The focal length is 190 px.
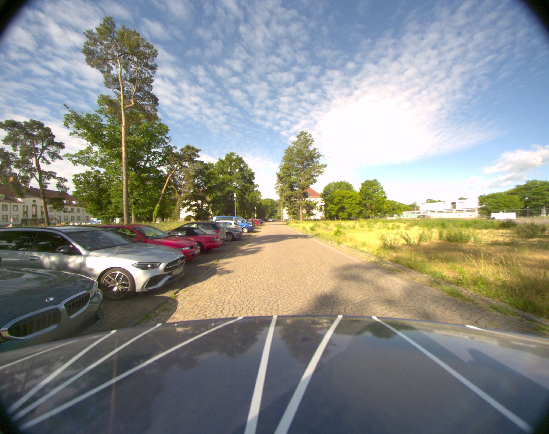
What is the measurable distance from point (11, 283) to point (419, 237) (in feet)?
46.3

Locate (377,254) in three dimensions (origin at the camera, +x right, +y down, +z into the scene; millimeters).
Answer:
(3981, 1382, 7550)

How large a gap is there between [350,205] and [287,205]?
20175mm

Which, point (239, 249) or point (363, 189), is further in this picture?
point (363, 189)

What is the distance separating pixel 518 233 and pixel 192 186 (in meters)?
50.5

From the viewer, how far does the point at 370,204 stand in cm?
5299

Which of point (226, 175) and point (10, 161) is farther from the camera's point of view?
point (226, 175)

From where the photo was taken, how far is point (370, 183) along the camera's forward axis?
5067 cm

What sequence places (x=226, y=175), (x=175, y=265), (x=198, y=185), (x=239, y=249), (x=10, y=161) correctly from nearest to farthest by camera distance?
(x=175, y=265)
(x=239, y=249)
(x=10, y=161)
(x=198, y=185)
(x=226, y=175)

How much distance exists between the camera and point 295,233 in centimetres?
2024

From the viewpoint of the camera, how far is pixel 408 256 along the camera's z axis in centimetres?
705

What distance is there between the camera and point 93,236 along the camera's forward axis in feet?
15.8

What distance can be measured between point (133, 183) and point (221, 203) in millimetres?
25291

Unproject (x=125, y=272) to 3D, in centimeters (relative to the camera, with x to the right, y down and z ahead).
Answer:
(-295, 104, 378)

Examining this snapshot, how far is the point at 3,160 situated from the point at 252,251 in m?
54.5

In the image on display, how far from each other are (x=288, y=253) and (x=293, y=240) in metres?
5.03

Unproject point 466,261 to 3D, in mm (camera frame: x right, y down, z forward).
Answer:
(6623, 1453, 6688)

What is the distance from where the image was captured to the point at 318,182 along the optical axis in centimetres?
6009

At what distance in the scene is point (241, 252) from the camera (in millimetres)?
9952

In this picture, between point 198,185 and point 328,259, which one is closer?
point 328,259

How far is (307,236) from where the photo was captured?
56.2 ft

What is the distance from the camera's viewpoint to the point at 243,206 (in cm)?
7019

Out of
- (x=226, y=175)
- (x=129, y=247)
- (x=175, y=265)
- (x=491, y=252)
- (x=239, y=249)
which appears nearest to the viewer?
(x=175, y=265)
